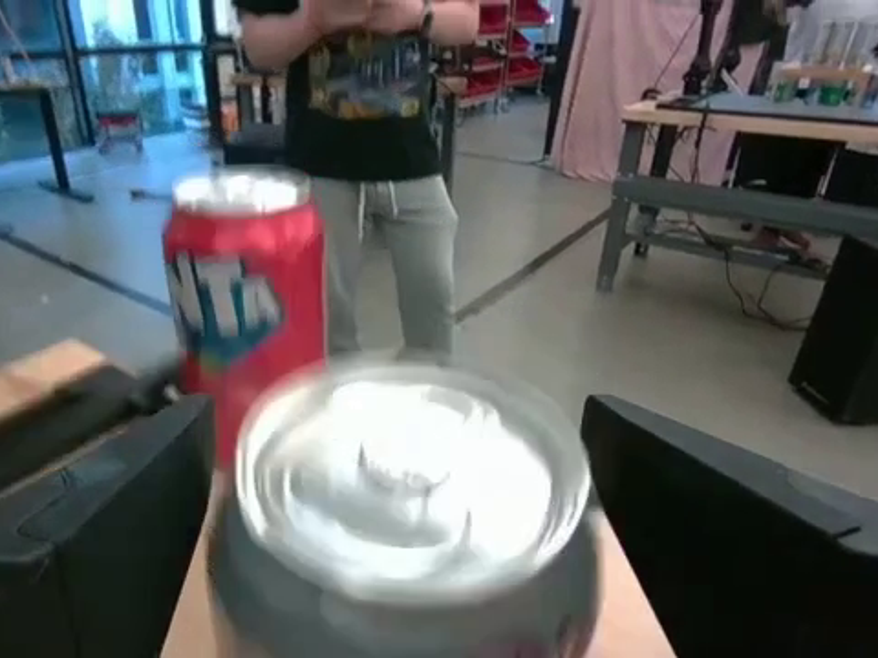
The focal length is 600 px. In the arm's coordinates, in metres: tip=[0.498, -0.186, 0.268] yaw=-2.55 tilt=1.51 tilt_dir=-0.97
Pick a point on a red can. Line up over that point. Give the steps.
Red can: pixel (249, 291)
Spot straight below the gripper: (414, 423)
Gap right in the picture: about -0.052 m
Gap up in the picture: about 0.116 m
Picture right, in the arm's axes = (cos(yaw), sin(yaw)) = (cos(-2.55), sin(-2.55)) = (-0.830, -0.558)
Picture up, in the arm's axes = (-sin(yaw), cos(yaw)) = (0.558, -0.830)
Move = gap right * picture right + gap up * picture up = -0.052 * (-0.830, -0.558) + 0.116 * (0.558, -0.830) = (0.108, -0.067) m
New position = tip + move = (0.498, -0.186) + (0.108, -0.067) = (0.606, -0.253) m
Distance to move = sqrt(0.108^2 + (-0.067)^2) = 0.127 m
Already lined up (within 0.02 m)? 0.127 >= 0.02, so no
